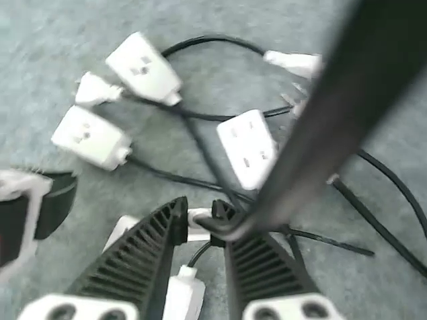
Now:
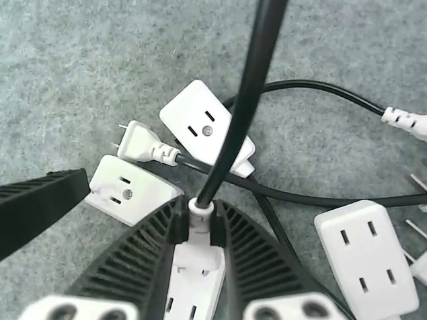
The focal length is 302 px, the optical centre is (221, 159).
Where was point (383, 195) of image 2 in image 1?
[267, 109]
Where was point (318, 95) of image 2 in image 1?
[227, 46]
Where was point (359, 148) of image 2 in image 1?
[254, 82]
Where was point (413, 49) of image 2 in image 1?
[290, 11]
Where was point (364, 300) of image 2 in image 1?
[249, 171]
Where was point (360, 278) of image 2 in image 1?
[244, 158]
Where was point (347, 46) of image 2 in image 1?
[247, 11]
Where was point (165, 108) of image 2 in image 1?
[112, 55]
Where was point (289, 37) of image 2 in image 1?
[207, 6]
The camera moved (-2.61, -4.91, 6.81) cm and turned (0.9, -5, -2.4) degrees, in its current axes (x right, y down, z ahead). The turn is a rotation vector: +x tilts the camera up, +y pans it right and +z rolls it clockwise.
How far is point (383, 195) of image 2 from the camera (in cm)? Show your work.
Same point in image 1: (267, 109)
Lens distortion: small
Corrected for the turn = (267, 109) rotated by (-0.9, 5, 2.4) degrees = (296, 116)
Disparity in x = 296 - 383 = -87 px
Pixels from centre = 296 - 221 = 75 px
Depth = (focal length × move right - pixels from centre × move ahead) / disparity = (302 × (-2.61) - 75 × 6.81) / (-87) = (-788.22 - 510.75) / (-87) = -1298.97 / (-87) = 14.9 cm
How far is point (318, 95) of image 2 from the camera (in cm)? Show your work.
Same point in image 1: (227, 46)
Lens distortion: small
Corrected for the turn = (227, 46) rotated by (-0.9, 5, 2.4) degrees = (258, 52)
Disparity in x = 258 - 318 = -60 px
Pixels from centre = 258 - 221 = 37 px
Depth = (focal length × move right - pixels from centre × move ahead) / disparity = (302 × (-2.61) - 37 × 6.81) / (-60) = (-788.22 - 251.97) / (-60) = -1040.19 / (-60) = 17.3 cm
